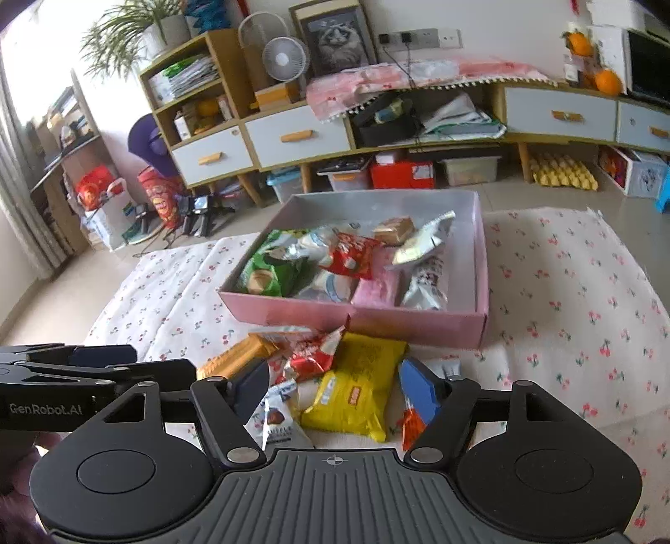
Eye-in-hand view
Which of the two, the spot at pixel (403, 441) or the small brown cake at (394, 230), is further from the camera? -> the small brown cake at (394, 230)
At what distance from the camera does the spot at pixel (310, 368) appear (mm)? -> approx. 242 mm
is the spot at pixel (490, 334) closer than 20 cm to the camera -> no
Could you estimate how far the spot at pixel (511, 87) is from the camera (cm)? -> approx. 71.4 cm
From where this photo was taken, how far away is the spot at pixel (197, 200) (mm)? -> approx. 1209 mm
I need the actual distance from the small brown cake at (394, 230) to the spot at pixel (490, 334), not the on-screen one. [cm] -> approx. 15.2 cm
